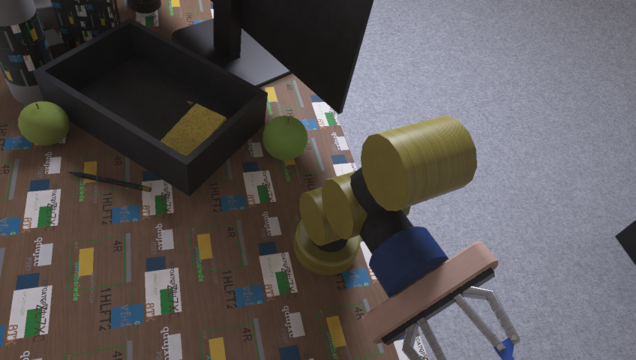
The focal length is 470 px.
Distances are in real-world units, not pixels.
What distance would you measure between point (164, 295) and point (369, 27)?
94.50 inches

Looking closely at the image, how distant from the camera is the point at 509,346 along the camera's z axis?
0.423 m

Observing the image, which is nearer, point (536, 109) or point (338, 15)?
point (338, 15)

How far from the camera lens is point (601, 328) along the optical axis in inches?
68.10

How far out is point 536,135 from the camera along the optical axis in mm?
2359

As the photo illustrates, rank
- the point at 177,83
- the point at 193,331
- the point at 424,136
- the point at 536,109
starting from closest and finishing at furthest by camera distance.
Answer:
the point at 424,136 → the point at 193,331 → the point at 177,83 → the point at 536,109

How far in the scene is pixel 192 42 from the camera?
92.4 cm

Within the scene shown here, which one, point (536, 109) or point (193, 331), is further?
point (536, 109)

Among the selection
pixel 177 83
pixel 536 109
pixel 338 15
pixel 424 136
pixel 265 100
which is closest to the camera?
pixel 424 136

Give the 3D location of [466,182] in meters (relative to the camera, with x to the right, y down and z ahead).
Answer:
(0.138, 0.002, 0.431)

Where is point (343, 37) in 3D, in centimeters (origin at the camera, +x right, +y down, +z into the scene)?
(3.8, -20.8, 67.6)

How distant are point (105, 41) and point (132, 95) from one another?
0.325ft

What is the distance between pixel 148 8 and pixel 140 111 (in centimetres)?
29.0

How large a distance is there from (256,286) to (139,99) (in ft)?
1.333

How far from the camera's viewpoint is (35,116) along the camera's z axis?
2.234ft

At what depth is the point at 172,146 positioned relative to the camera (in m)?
0.724

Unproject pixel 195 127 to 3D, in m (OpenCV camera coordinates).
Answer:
(-0.197, -0.085, 0.746)

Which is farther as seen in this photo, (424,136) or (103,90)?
(103,90)

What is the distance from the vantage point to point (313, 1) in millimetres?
691

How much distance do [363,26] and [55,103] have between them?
50.1 cm

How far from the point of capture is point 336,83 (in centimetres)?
73.7

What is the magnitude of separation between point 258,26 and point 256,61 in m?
0.103

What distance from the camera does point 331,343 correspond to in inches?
23.89
